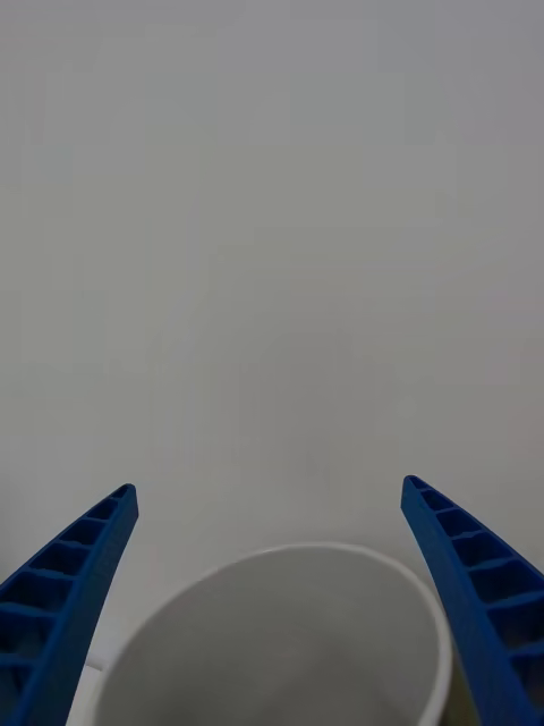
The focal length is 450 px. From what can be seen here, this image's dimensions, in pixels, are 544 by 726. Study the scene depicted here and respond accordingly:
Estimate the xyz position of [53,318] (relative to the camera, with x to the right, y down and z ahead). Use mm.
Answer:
(-238, -50, 485)

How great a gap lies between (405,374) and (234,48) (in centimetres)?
25.8

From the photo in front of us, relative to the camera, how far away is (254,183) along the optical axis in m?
0.323

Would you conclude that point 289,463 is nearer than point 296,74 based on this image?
No

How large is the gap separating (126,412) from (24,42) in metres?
0.363

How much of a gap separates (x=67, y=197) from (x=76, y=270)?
2.75 inches

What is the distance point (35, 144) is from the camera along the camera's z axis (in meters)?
0.436

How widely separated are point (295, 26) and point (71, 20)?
0.225 meters

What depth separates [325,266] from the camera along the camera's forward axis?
0.306 metres

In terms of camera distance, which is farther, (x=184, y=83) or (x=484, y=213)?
(x=184, y=83)

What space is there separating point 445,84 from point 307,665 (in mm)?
401

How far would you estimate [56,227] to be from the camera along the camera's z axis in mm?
449

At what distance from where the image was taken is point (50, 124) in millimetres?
420

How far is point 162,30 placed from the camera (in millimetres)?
337

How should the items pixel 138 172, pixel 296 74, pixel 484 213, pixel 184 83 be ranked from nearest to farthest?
pixel 484 213, pixel 296 74, pixel 184 83, pixel 138 172

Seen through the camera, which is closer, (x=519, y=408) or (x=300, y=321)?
(x=519, y=408)

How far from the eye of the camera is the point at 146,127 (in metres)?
0.364

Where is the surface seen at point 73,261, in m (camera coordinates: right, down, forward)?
(-0.200, -0.104, 0.448)

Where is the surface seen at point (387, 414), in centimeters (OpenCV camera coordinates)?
(7.9, 3.4, 30.2)

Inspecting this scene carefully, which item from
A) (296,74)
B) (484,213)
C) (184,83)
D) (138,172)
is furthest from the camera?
(138,172)

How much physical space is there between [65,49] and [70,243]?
16.8cm

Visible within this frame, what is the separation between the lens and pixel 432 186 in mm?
262

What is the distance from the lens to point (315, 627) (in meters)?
0.335
